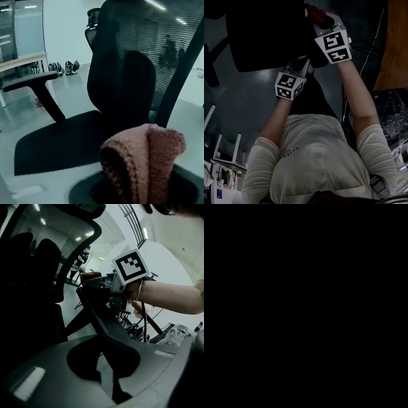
If I'm looking through this camera, how far away is the spot at (130, 74)?
A: 8 inches
B: 6 inches
C: 4 inches
D: 12 inches
Answer: D
If I'm looking through this camera, how far away is the spot at (111, 44)?
A: 8 inches
B: 15 inches
C: 5 inches
Answer: B
If I'm looking through this camera, how far away is the spot at (72, 112)?
A: 189 inches
B: 106 inches
C: 59 inches
Answer: C
If I'm looking through this camera, how far away is the spot at (139, 23)?
A: 5 inches
B: 10 inches
Answer: B
If I'm looking through this camera, how far away is the spot at (200, 133)?
A: 31 inches
B: 48 inches
Answer: A
If I'm looking through this camera, how far away is the spot at (82, 75)?
A: 70 inches
B: 126 inches
C: 226 inches
Answer: B
